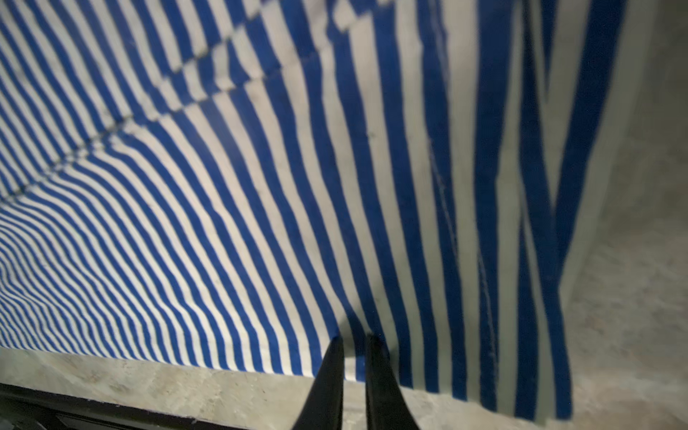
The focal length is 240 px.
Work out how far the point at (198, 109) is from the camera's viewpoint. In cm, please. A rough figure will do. 7 cm
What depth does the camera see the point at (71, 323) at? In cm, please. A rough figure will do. 15 cm
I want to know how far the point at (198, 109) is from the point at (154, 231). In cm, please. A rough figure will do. 6 cm
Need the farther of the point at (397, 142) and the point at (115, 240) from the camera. the point at (115, 240)
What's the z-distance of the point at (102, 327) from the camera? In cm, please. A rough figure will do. 14 cm
